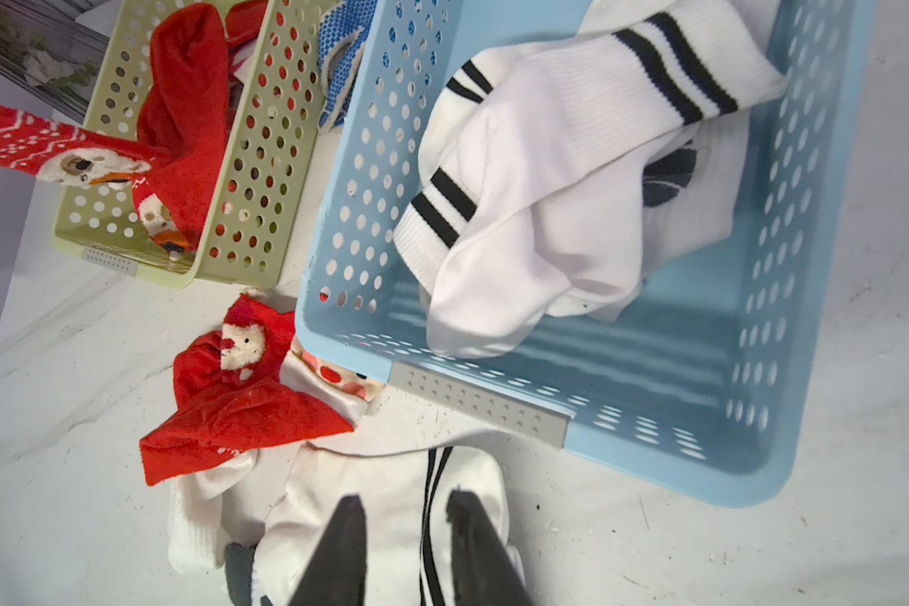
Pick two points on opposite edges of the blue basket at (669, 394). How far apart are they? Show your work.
Physical size ≈ 21.1 cm
Edge pixels: (351, 109), (840, 201)
Size in the image = sqrt((840 - 351)^2 + (201 - 109)^2) = 498 px
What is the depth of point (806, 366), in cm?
13.8
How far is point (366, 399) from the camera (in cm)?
29.4
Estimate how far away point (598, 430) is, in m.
0.162
